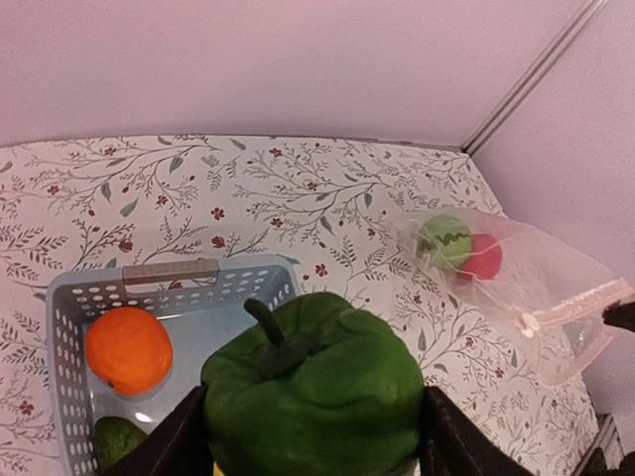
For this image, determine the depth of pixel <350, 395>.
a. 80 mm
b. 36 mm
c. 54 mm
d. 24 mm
a. 80 mm
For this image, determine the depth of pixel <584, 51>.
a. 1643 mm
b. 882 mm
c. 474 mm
c. 474 mm
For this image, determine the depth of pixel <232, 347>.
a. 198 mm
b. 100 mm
b. 100 mm
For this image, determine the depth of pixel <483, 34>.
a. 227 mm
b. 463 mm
b. 463 mm
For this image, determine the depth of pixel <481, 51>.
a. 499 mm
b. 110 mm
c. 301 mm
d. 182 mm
a. 499 mm
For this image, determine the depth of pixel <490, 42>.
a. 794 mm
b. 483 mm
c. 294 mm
b. 483 mm
